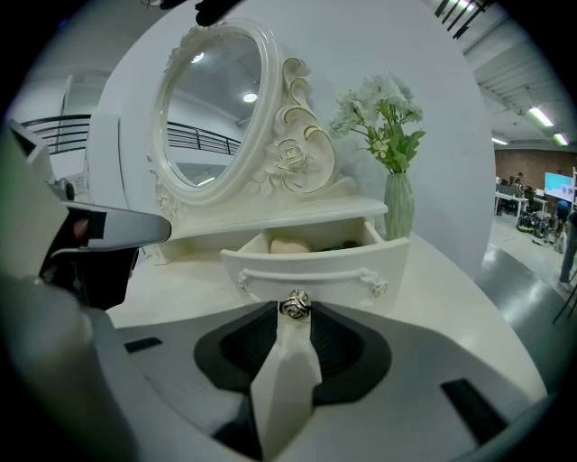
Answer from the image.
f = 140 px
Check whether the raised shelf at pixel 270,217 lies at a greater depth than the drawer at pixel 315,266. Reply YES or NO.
YES
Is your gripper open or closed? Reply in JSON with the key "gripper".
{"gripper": "closed"}
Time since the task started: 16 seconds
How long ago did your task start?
My task started 16 seconds ago.
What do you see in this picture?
I see a white dressing table with an ornate oval mirror, a pulled-out drawer and a vase of pale flowers, with my gripper in front and an office-like room in the background.
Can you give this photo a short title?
A white vanity with an oval mirror and a vase of flowers.
